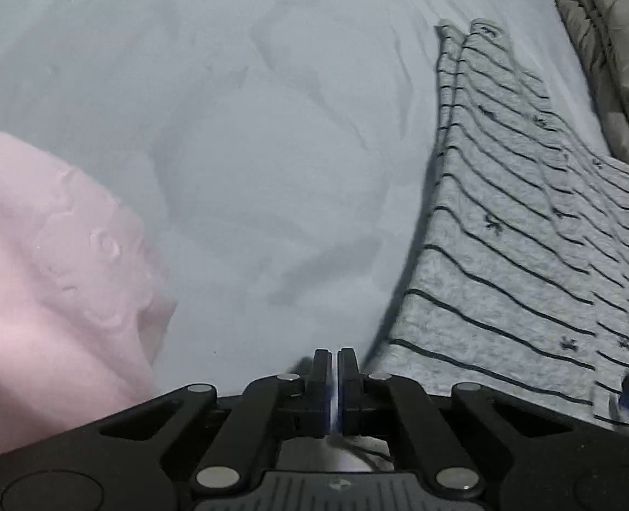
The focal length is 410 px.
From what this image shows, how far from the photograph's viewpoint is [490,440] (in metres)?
0.068

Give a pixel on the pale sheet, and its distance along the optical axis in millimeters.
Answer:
(228,88), 209 millimeters

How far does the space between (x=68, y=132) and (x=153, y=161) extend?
47mm

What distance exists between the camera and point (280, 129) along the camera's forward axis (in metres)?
0.212

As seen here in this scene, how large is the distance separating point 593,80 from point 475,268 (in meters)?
0.640

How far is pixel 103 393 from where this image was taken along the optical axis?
8.3 cm

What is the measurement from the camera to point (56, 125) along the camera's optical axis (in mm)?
159

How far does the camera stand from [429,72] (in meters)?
0.301

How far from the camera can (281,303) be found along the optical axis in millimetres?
177

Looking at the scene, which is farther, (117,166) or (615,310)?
(615,310)

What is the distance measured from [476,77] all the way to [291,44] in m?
0.168

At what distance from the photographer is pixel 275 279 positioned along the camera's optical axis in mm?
180

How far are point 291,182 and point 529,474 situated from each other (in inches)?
6.77

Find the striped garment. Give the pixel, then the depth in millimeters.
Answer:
(518, 252), 245 millimeters

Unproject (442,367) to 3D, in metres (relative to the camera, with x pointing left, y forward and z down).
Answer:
(-0.059, 0.180, 0.052)

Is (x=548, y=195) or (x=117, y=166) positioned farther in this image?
(x=548, y=195)

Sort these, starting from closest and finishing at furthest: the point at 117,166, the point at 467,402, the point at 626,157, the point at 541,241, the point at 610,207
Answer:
the point at 467,402, the point at 117,166, the point at 541,241, the point at 610,207, the point at 626,157

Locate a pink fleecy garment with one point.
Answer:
(9, 252)

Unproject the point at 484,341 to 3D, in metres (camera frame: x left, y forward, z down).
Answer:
(-0.090, 0.200, 0.046)

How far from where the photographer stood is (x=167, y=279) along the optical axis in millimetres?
159
